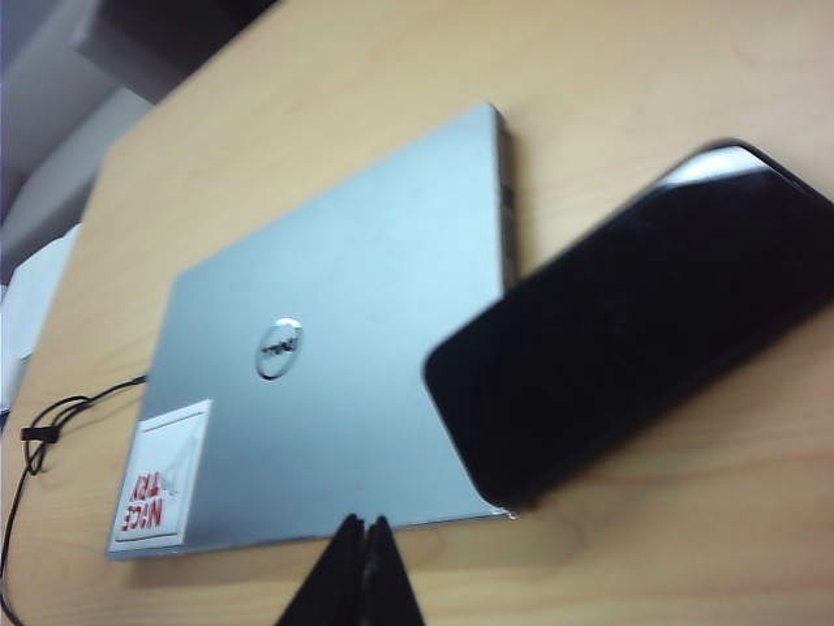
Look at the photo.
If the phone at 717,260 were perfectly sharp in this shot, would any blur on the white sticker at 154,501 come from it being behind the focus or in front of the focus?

behind the focus

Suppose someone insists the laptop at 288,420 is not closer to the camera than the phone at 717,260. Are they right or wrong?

right

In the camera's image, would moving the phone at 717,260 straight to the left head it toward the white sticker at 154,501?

yes

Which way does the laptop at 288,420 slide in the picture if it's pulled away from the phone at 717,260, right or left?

left

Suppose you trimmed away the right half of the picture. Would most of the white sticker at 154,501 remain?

yes

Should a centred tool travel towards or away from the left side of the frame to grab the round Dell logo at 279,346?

towards

